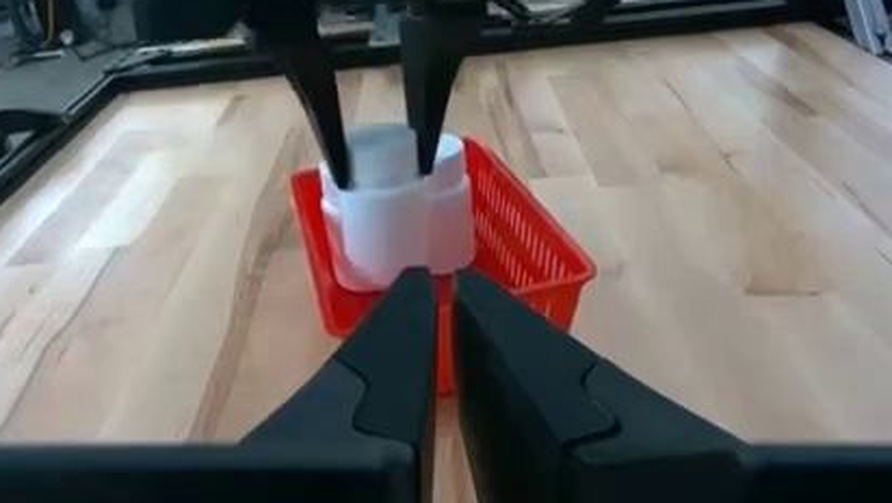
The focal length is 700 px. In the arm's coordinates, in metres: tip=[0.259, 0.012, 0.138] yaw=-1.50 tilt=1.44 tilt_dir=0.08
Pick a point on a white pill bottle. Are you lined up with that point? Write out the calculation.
White pill bottle: pixel (395, 213)
Where the gripper would land if it went straight down: below the picture
Offset right in the picture: about -0.014 m
Offset up in the picture: about 0.196 m
Picture right, in the arm's axes = (cos(yaw), sin(yaw)) = (cos(-1.50), sin(-1.50)) = (0.071, -0.997)
Picture up, in the arm's axes = (-sin(yaw), cos(yaw)) = (0.997, 0.071)
Move = offset right * picture right + offset up * picture up = -0.014 * (0.071, -0.997) + 0.196 * (0.997, 0.071) = (0.194, 0.028) m
Target = tip + move = (0.259, 0.012) + (0.194, 0.028) = (0.453, 0.040) m
Distance to move = sqrt(0.194^2 + 0.028^2) = 0.196 m
Lined up (within 0.02 m)? 0.196 >= 0.02, so no
